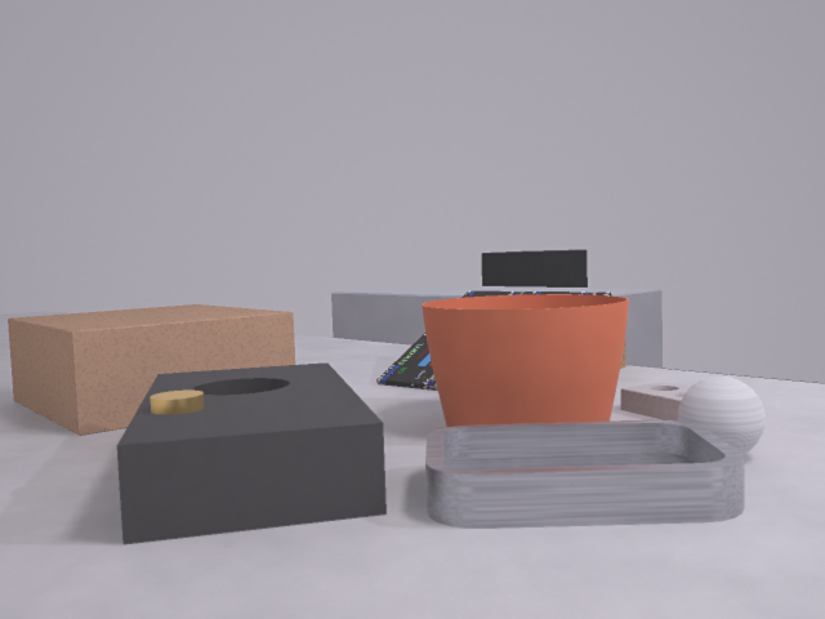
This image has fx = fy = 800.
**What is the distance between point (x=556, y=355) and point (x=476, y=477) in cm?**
13.6 cm.

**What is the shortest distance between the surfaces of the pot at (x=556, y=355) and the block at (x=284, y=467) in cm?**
5.7 cm.

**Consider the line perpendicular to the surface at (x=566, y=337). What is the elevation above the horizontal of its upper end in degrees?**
8 deg.

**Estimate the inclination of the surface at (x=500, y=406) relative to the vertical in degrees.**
12 deg.

